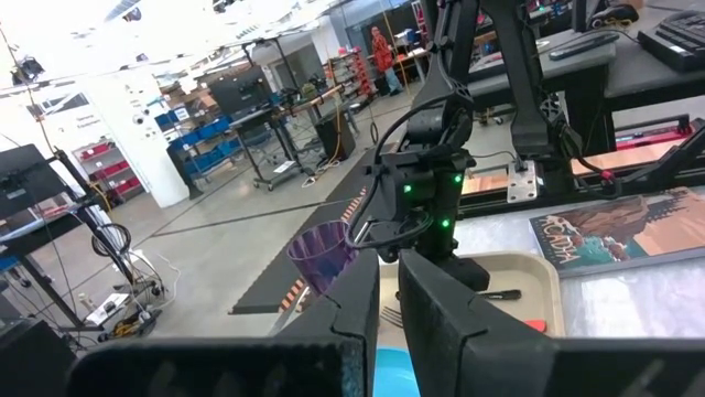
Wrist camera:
measured depth of the spot at pixel (x=126, y=197) - 5.71 metres.
depth to the spot at pixel (x=188, y=117) - 5.38 metres.
sensor-to-spot at pixel (x=442, y=126) distance - 0.42 metres.
depth at the spot at pixel (x=154, y=250) - 4.21 metres.
the spot at pixel (x=282, y=79) depth - 5.23 metres.
sensor-to-spot at pixel (x=212, y=266) distance - 3.19 metres.
